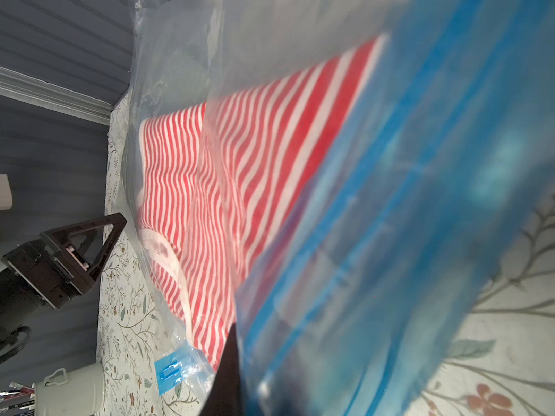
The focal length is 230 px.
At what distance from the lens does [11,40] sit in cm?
38.7

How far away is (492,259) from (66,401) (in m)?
0.677

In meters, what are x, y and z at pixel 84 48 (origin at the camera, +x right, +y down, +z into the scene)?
(-0.390, -0.301, 0.424)

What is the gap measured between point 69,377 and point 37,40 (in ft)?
2.078

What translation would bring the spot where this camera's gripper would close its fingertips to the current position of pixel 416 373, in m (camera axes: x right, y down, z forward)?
(0.089, 0.039, 0.050)

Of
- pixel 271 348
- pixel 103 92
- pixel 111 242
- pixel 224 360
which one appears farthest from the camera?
pixel 103 92

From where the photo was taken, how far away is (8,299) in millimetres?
187

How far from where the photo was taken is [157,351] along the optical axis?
33.3 centimetres

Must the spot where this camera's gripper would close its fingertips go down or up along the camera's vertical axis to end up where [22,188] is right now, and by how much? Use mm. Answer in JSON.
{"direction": "up", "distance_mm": 92}

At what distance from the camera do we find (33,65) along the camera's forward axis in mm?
453

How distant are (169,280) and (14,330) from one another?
0.150m

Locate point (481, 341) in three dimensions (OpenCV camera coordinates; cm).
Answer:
(9.9, 6.1, 12.9)

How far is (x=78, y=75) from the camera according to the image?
19.61 inches

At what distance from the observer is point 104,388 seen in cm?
46.4

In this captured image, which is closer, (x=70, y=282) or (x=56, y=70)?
(x=70, y=282)

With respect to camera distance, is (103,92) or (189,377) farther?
(103,92)

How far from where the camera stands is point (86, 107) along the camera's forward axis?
1.909 ft

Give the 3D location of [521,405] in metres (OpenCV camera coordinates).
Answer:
(0.108, 0.083, 0.120)

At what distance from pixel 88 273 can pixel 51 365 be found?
1.807 ft

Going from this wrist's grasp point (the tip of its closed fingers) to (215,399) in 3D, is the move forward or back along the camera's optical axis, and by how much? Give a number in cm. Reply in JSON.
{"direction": "back", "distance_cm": 3.7}

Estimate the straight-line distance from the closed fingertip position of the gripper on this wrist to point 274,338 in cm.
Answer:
10.3

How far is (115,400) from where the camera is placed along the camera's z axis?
1.388ft

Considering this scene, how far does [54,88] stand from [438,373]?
32.93 inches

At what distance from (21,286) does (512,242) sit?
1.194 ft

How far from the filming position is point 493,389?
0.411ft

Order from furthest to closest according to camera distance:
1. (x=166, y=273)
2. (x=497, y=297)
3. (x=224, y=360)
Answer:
(x=166, y=273), (x=497, y=297), (x=224, y=360)

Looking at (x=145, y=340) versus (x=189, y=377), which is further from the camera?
(x=145, y=340)
